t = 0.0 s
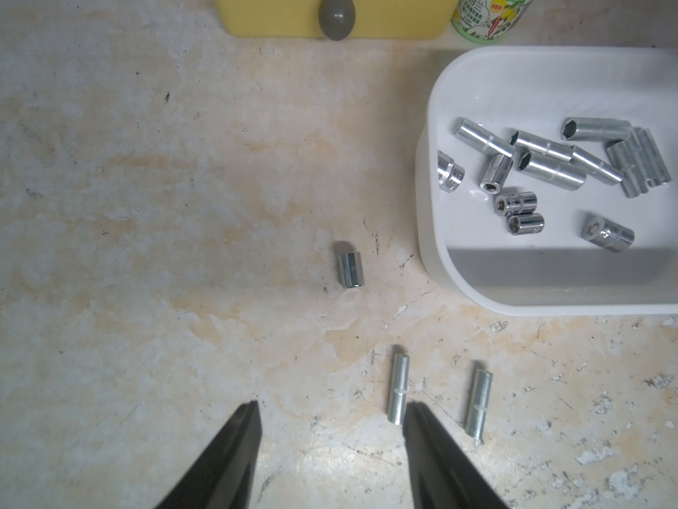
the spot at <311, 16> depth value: 23.1 centimeters
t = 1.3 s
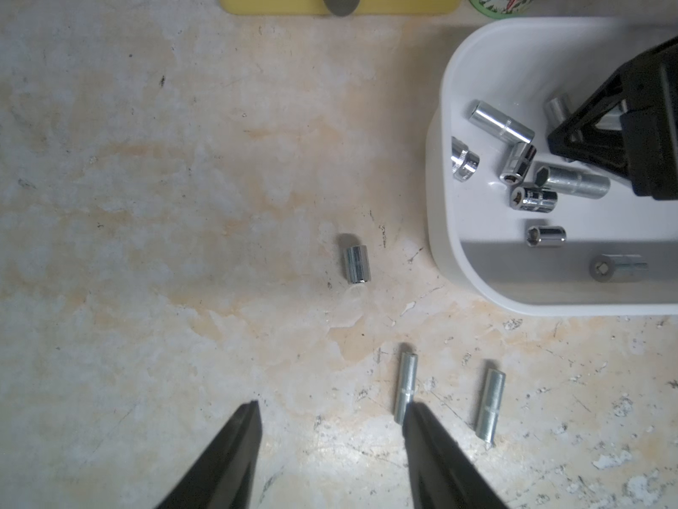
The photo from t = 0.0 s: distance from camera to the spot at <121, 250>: 22.6 centimeters
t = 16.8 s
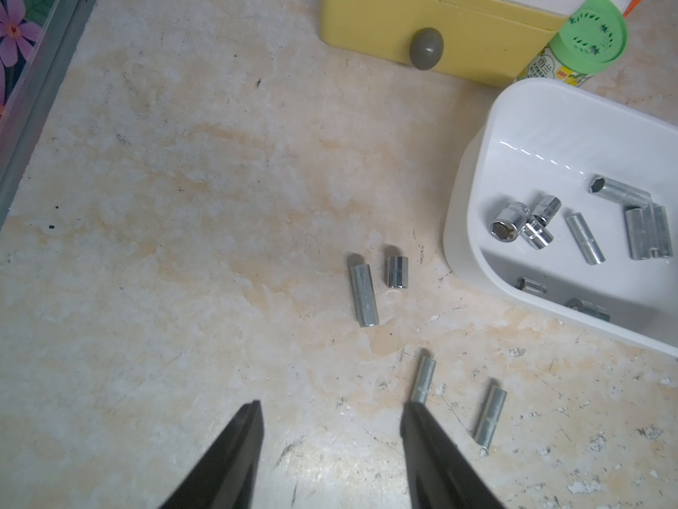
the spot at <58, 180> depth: 24.1 centimeters
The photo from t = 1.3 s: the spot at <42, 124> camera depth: 22.6 centimeters
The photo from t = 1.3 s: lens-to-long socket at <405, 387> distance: 20.4 centimeters
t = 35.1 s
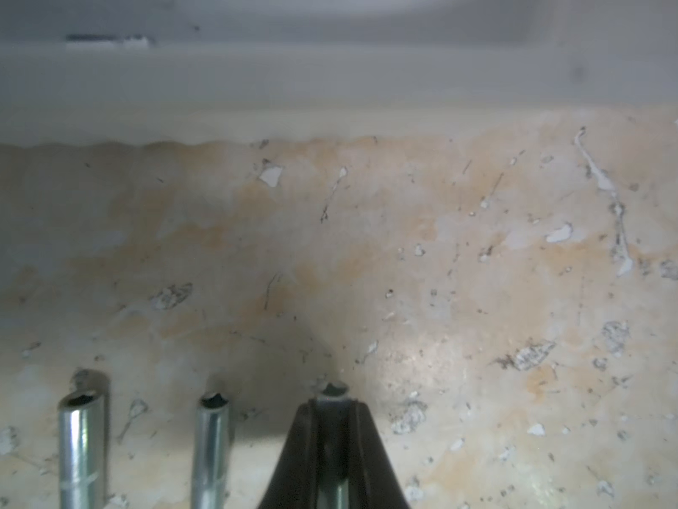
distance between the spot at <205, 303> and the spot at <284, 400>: 4.5 centimeters
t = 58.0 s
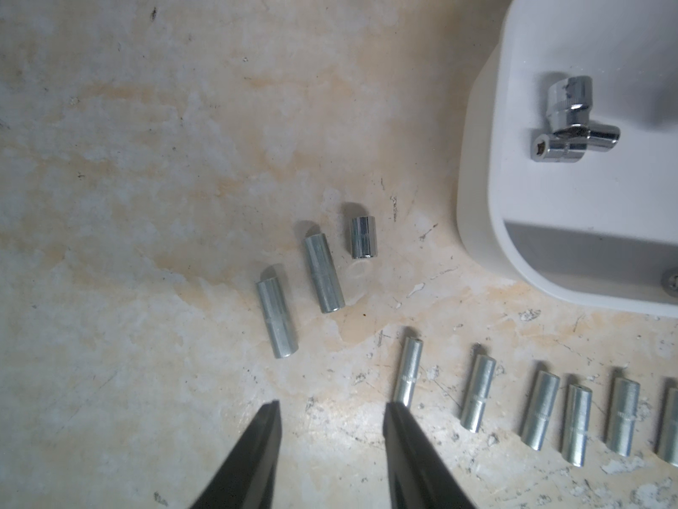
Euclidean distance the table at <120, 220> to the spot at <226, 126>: 9.5 centimeters
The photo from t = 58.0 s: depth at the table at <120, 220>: 19.7 centimeters
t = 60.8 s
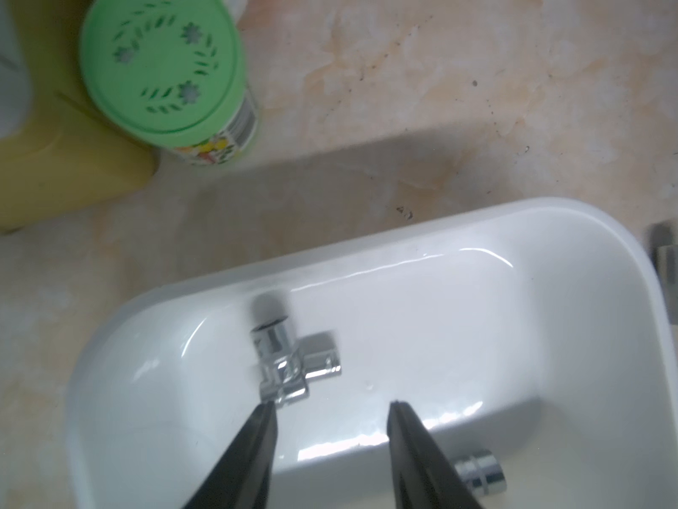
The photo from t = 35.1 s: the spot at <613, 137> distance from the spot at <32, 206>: 20.9 centimeters
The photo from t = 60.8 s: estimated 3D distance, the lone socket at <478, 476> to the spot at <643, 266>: 14.1 centimeters
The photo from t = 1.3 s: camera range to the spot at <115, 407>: 20.6 centimeters
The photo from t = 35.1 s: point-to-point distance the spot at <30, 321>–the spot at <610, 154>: 21.9 centimeters
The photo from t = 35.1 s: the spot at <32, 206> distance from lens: 9.5 centimeters
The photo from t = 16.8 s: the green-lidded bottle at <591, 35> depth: 24.9 centimeters
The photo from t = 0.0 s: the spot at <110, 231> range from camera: 22.8 centimeters
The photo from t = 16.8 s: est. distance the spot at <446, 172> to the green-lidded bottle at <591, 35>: 16.0 centimeters
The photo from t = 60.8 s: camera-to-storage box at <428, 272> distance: 17.8 centimeters
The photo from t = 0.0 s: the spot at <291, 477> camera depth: 21.0 centimeters
